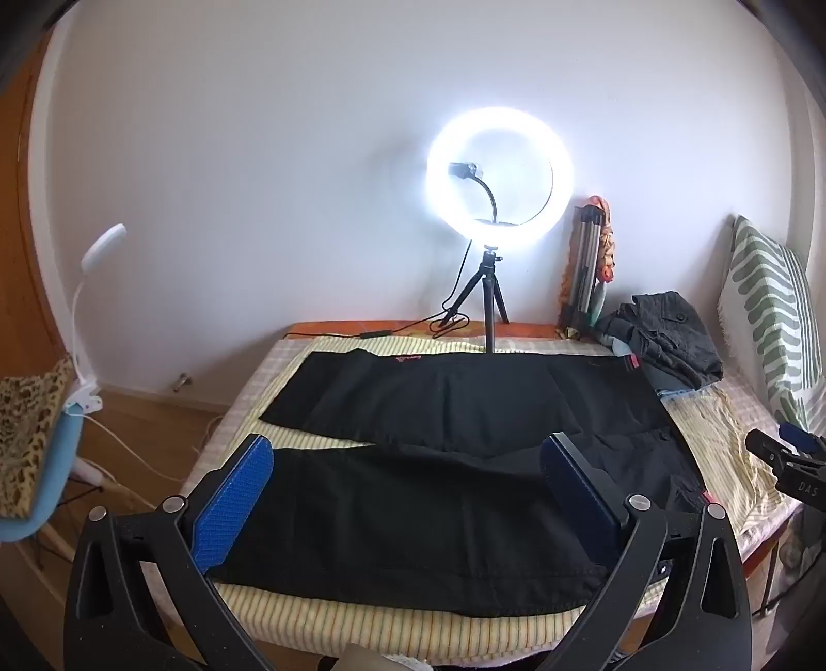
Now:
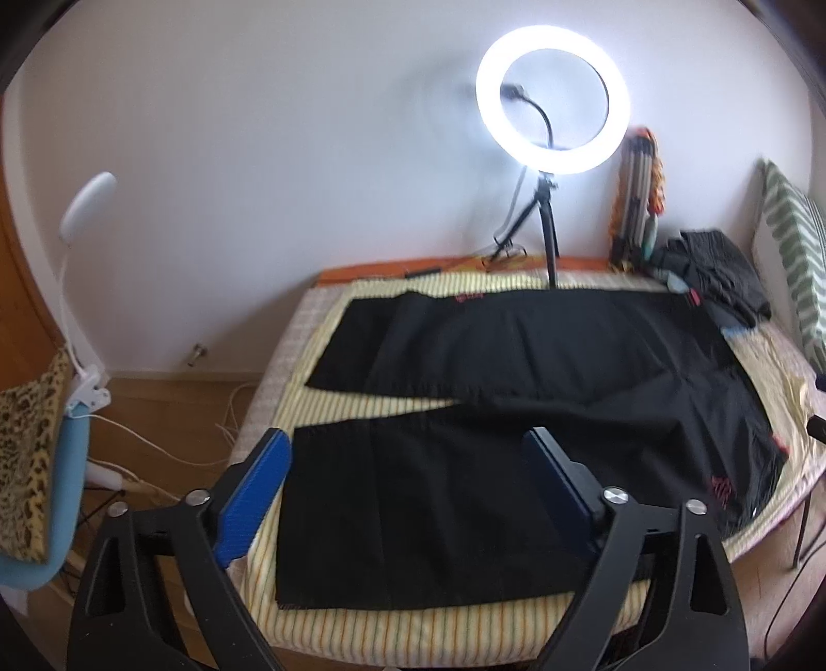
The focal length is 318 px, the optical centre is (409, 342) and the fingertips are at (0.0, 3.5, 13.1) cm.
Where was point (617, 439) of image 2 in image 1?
[509, 491]
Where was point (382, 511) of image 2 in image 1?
[297, 521]
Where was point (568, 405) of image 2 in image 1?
[466, 458]
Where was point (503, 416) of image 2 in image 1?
[408, 460]
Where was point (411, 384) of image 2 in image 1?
[341, 427]
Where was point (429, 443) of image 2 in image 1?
[344, 474]
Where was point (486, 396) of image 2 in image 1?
[398, 443]
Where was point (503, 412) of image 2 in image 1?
[408, 456]
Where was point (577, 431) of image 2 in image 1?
[471, 480]
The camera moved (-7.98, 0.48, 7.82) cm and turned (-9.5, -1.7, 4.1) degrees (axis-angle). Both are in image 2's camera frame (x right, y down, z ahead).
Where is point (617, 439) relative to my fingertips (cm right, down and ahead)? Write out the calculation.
Match in image 1: (509, 491)
Lens distortion: too large to triangulate
Depth by eye ≈ 26.2 cm
Right of the camera ≈ 21.2 cm
Down from the camera ≈ 9.9 cm
Offset = (right, down, depth) − fingertips = (21.2, 9.9, 26.2) − (0.0, 3.5, 13.1) = (21.2, 6.4, 13.1) cm
If I closed now, would that point be between the fingertips? no
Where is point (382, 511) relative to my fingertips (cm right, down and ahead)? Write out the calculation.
Match in image 1: (297, 521)
Lens distortion: too large to triangulate
Depth by eye ≈ 25.5 cm
Right of the camera ≈ -2.4 cm
Down from the camera ≈ 15.2 cm
Offset = (right, down, depth) − fingertips = (-2.4, 15.2, 25.5) − (0.0, 3.5, 13.1) = (-2.4, 11.7, 12.4) cm
If I closed now, would that point be between the fingertips? no
